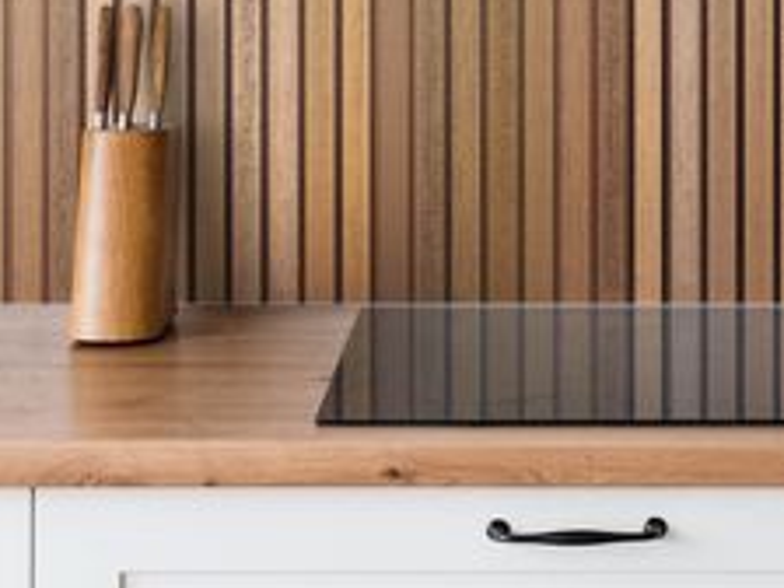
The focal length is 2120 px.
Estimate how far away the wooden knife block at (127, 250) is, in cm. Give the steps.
Edge pixels: (120, 128), (120, 346)
Real size ~ 22.9 cm
Apparent size = 346 - 128 = 218 px
Depth = focal length * real size / apparent size = 2120 * 22.9 / 218 = 222.7 cm
